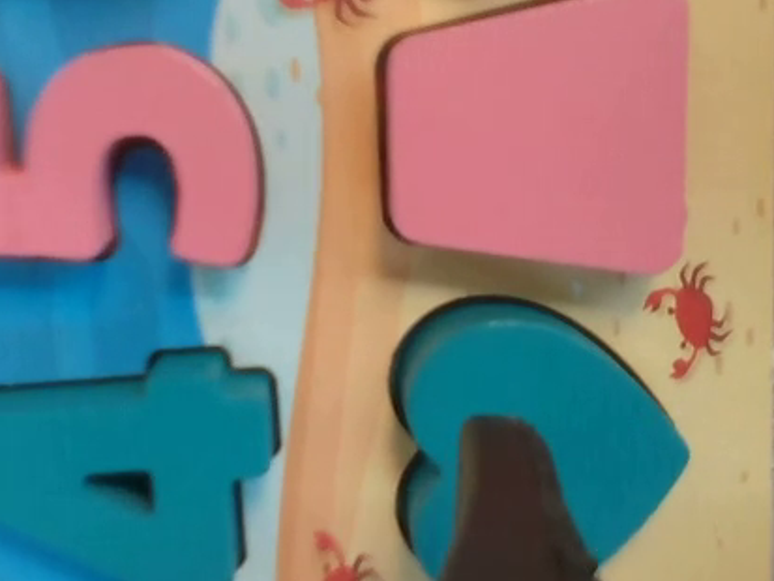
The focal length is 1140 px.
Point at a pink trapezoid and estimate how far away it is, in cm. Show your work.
Location: (535, 120)
Endpoints: (384, 123), (687, 129)
Size in the image = √((687 − 384)² + (129 − 123)²) = 303 px
Physical size ≈ 3.4 cm
Depth = focal length × physical size ÷ size in the image = 1140 × 3.4 ÷ 303 = 12.8 cm
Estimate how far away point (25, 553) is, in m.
0.14
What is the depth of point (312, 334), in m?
0.14
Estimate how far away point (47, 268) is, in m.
0.14
